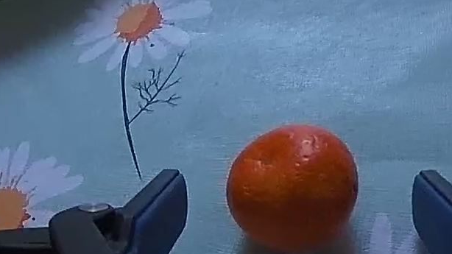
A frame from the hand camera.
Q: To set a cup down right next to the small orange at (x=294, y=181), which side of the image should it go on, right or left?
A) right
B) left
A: A
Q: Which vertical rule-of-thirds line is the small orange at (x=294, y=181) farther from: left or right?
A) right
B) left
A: B
